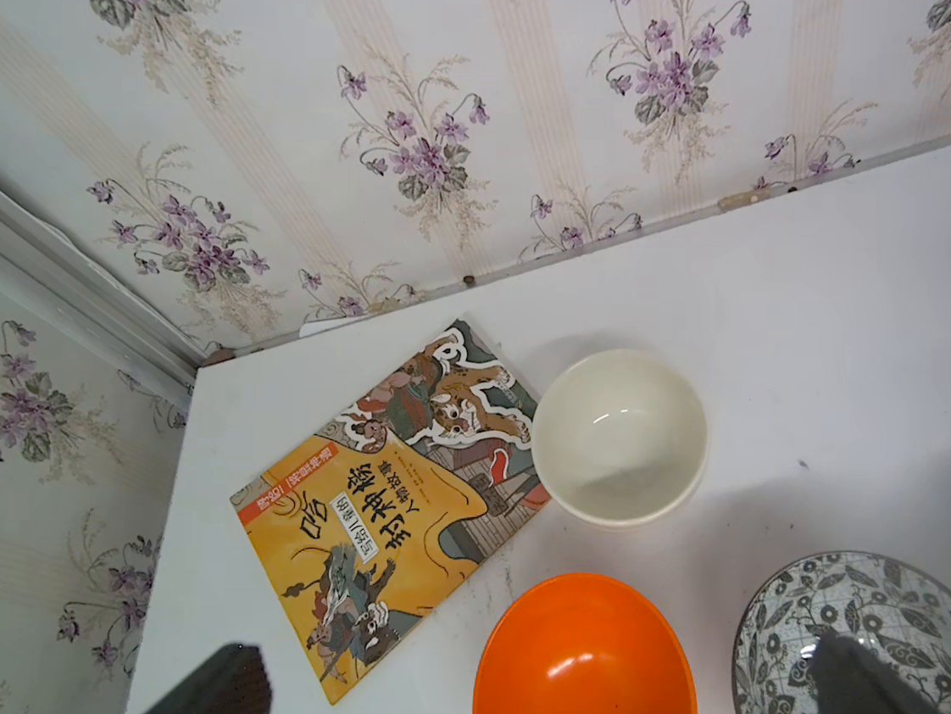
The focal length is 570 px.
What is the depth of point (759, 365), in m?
0.432
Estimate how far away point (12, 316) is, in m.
0.463
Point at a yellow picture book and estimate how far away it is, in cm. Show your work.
Location: (389, 503)
Edge pixels: (330, 421), (459, 586)
Size in the image = √((459 - 330)² + (586 - 421)²) = 209 px
Actual size ≈ 16.8 cm
Distance = focal length · actual size / size in the image = 570 · 16.8 / 209 = 45.8 cm
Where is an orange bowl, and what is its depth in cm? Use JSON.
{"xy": [583, 713], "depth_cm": 32.0}
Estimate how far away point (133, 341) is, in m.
0.545
